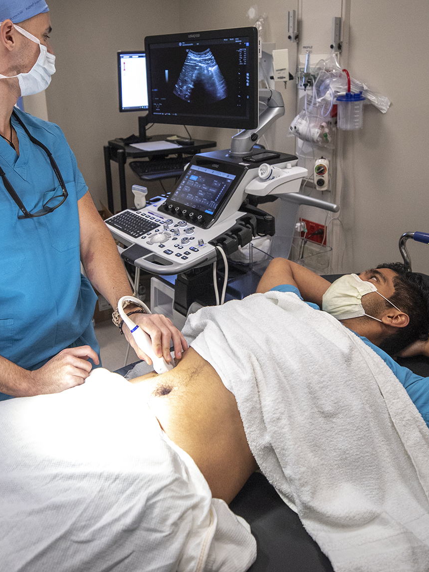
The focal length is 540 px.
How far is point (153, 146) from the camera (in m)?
3.326
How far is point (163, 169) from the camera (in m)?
3.223
